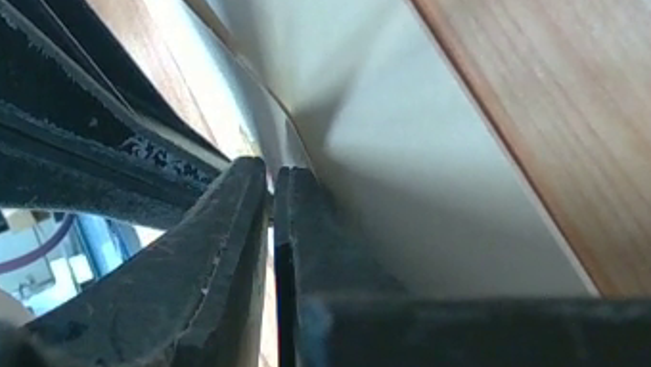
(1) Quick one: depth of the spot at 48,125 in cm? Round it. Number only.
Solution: 13
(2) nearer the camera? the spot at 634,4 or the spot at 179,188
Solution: spot at 634,4
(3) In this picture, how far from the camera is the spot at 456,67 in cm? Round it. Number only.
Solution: 9
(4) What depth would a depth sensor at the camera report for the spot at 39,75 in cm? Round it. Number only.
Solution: 13
